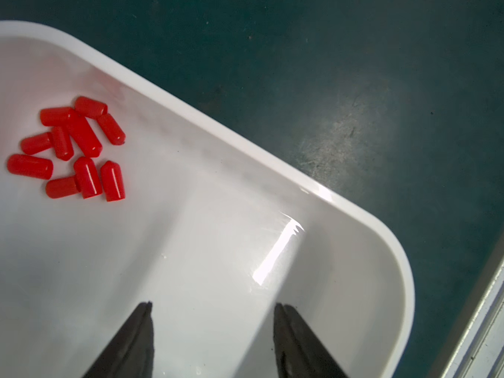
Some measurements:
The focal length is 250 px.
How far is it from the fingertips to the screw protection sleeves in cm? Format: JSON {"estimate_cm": 13.2}
